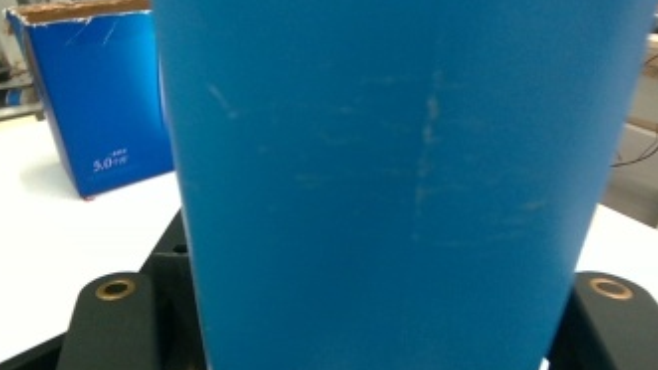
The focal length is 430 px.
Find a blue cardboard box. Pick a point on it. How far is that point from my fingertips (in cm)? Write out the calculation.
Where the fingertips would meet: at (329, 211), depth ≈ 11.2 cm
Blue cardboard box: at (108, 98), depth ≈ 39.3 cm
Ahead = object depth - fingertip depth = 39.3 - 11.2 = 28.1 cm
Right of the fingertips ≈ -18.0 cm
Down from the fingertips ≈ -8.7 cm
Total distance = √(ahead² + right² + down²) = √(28.1² + (-18.0)² + (-8.7)²) = 34.5 cm
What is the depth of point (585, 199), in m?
0.050
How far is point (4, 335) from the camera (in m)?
0.289
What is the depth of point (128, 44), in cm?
38.2
